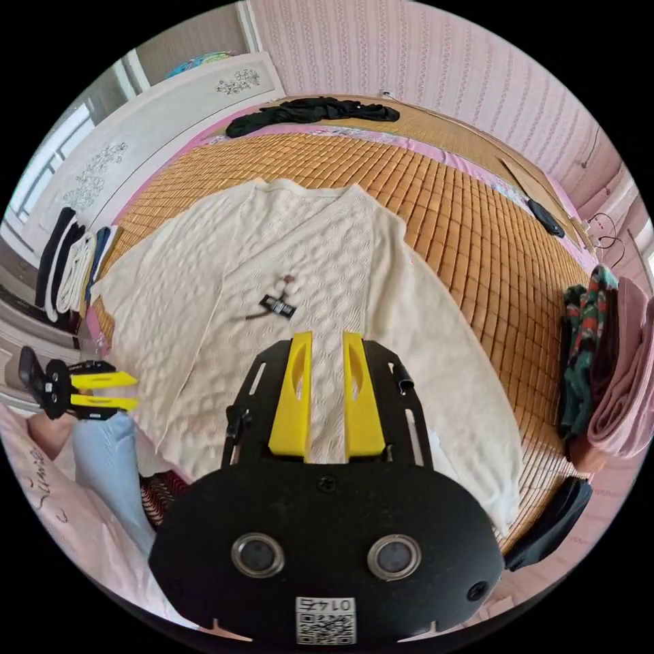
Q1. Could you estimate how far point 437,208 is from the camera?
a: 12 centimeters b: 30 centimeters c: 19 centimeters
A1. b

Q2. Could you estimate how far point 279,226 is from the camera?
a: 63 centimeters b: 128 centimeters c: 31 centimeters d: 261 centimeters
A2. c

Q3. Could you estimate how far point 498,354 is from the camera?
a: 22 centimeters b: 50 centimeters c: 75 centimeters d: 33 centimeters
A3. a

